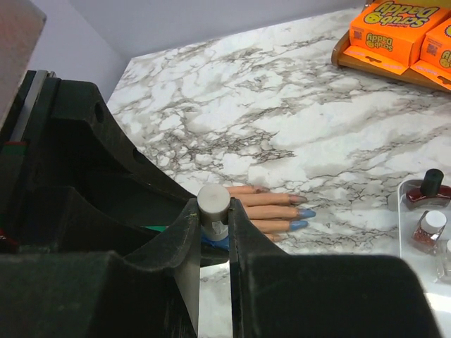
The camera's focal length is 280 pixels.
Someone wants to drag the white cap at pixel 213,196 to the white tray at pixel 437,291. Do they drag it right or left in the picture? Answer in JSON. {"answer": "right"}
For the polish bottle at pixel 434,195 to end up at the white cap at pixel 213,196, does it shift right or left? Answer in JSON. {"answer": "left"}
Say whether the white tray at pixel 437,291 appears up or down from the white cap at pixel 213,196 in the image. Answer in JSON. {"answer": "down"}
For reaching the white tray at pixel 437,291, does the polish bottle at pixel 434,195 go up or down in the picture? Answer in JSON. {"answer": "down"}
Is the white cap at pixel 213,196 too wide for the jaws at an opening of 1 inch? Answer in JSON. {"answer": false}
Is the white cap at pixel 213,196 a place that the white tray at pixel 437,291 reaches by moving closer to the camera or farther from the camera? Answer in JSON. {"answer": "closer"}
